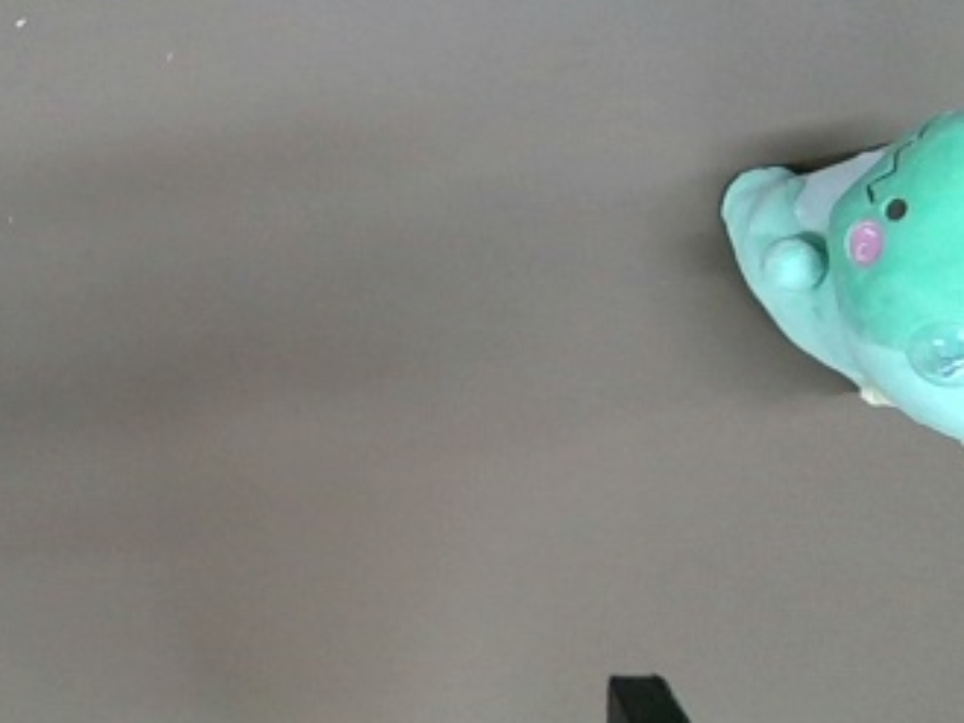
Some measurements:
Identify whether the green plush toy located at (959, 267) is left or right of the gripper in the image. That's right.
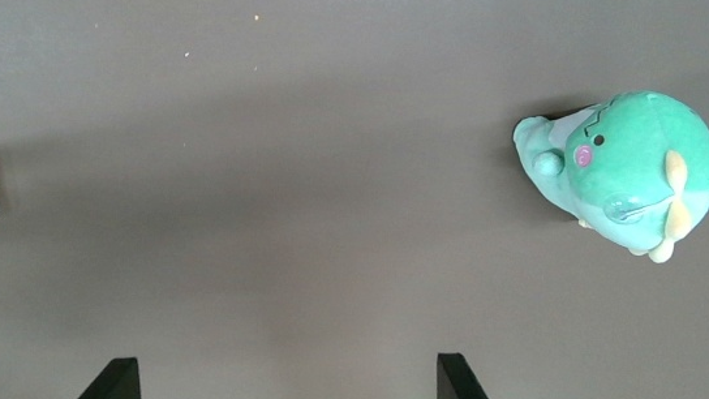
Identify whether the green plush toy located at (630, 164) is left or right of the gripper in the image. That's right.
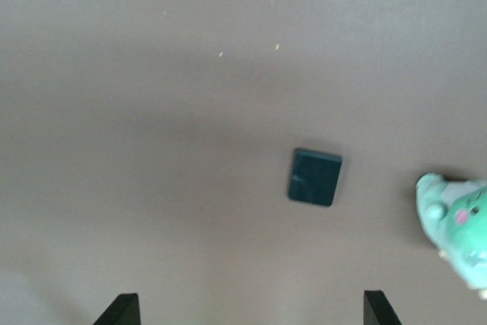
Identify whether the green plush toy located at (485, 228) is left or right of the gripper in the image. That's right.
